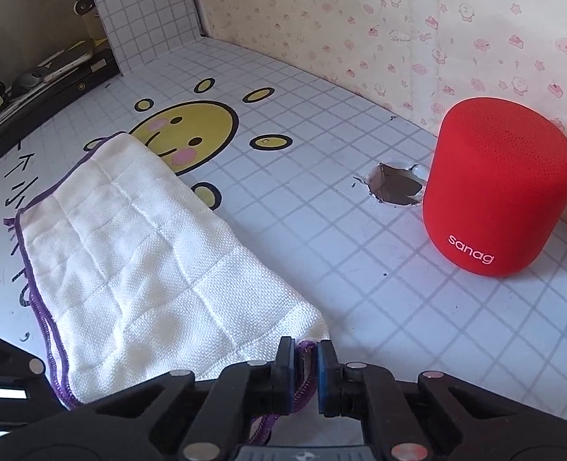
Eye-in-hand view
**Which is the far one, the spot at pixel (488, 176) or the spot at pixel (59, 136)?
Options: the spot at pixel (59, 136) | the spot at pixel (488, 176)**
the spot at pixel (59, 136)

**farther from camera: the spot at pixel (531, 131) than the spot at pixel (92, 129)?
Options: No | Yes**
No

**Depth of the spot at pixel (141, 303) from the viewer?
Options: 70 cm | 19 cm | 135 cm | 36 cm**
19 cm

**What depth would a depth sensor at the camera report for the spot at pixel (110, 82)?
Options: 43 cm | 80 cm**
43 cm

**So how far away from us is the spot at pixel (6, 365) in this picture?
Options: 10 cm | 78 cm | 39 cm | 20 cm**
10 cm

